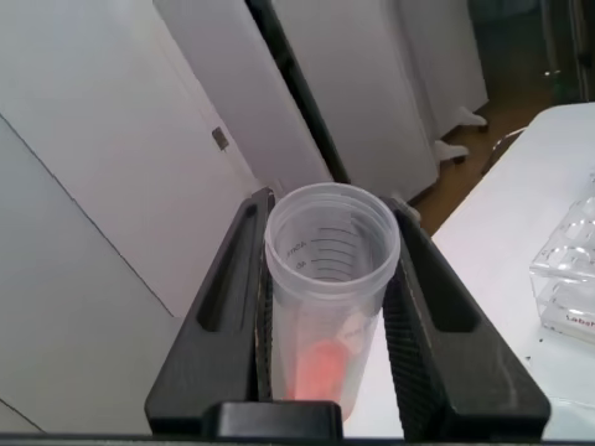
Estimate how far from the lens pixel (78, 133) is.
33.1 inches.
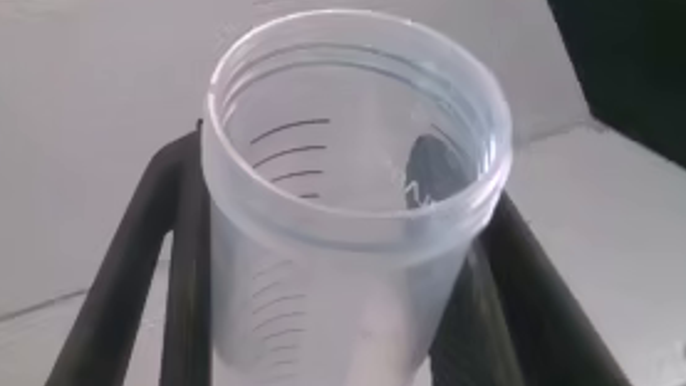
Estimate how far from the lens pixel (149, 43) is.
41.4 inches.
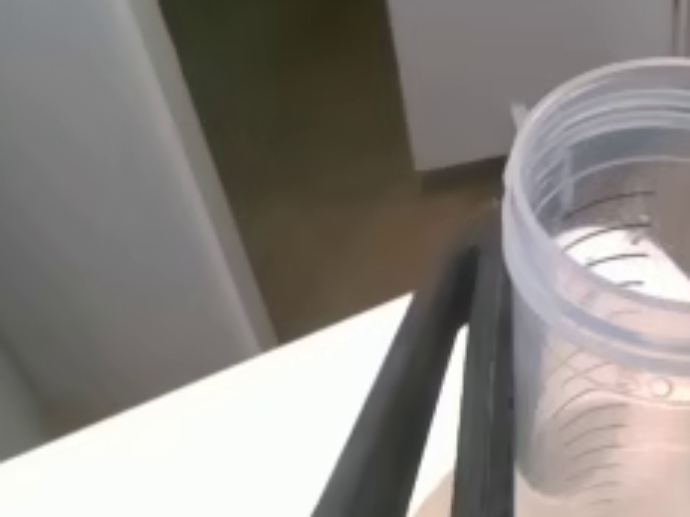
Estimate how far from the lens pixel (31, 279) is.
41.8 inches.
